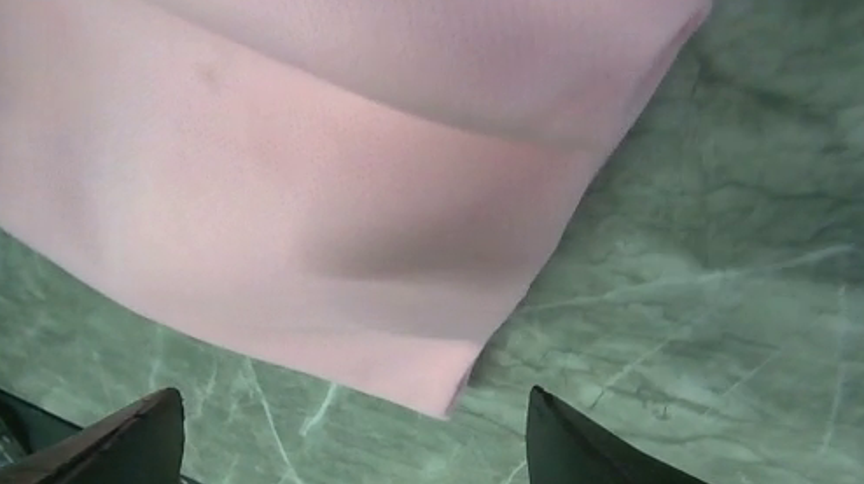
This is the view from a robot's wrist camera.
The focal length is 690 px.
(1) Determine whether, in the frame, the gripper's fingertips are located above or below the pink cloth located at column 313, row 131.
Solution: below
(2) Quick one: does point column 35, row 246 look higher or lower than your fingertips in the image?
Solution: higher
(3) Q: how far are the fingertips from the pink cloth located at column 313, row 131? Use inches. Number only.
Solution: 2.4
